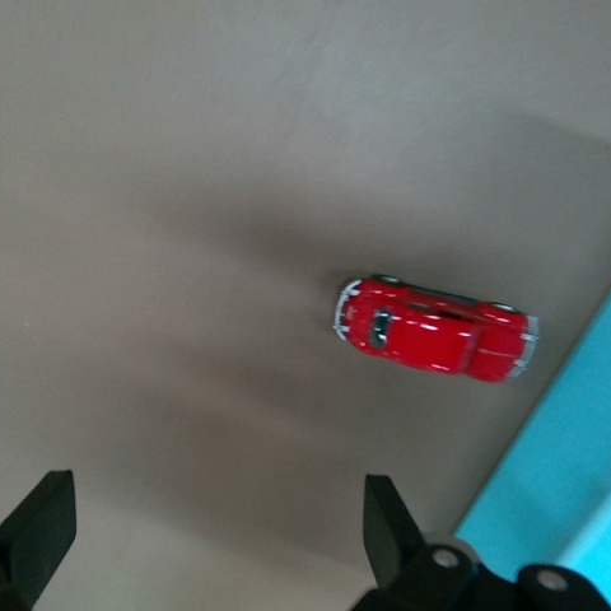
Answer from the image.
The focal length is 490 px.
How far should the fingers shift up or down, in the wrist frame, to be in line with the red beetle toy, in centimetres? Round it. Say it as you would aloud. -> Up by three centimetres
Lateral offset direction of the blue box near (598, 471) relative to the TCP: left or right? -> Right
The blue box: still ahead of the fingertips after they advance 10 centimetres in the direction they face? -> No
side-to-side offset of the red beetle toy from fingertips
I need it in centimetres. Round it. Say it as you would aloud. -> Right by eleven centimetres
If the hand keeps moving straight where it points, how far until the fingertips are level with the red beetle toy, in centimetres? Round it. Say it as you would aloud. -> Ten centimetres
